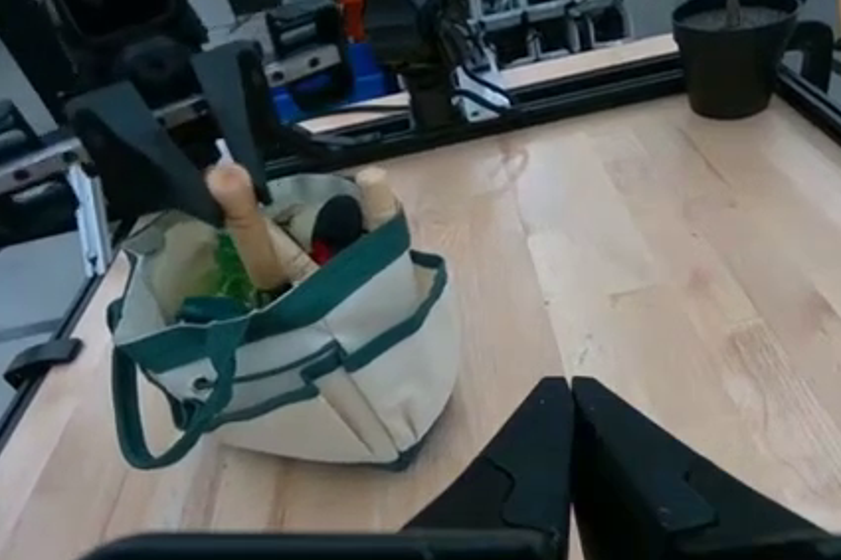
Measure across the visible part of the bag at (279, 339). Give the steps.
True size ≈ 17.6 cm
Opposite edges: (113, 341), (458, 338)
Size in the image = √((458 − 113)² + (341 − 338)²) = 345 px
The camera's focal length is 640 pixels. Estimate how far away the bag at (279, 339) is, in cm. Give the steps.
Distance from the camera = focal length × true size / size in the image = 640 × 17.6 / 345 = 32.6 cm
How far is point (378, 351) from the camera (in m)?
0.328
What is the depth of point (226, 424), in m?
0.333
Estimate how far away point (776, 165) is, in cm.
57.8
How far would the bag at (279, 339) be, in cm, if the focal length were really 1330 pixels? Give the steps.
Distance from the camera = focal length × true size / size in the image = 1330 × 17.6 / 345 = 67.8 cm
